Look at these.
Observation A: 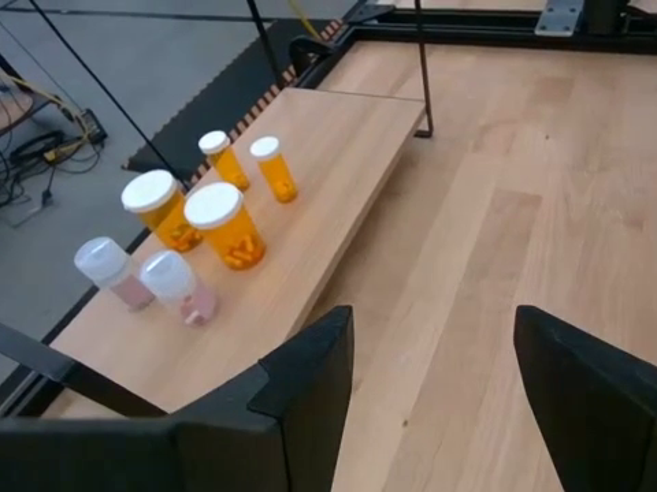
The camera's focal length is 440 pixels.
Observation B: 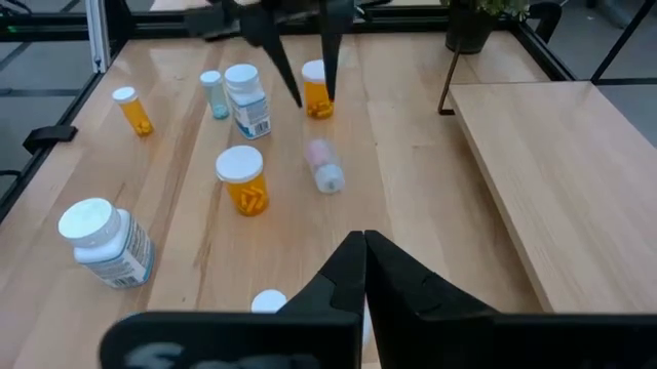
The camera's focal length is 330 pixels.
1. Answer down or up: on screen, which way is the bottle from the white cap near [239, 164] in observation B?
down
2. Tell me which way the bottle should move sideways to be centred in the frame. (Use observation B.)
right
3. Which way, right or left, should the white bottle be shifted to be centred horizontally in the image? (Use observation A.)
right
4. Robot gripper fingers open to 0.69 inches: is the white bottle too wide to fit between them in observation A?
yes
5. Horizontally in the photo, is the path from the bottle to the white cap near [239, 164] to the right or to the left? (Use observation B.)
right
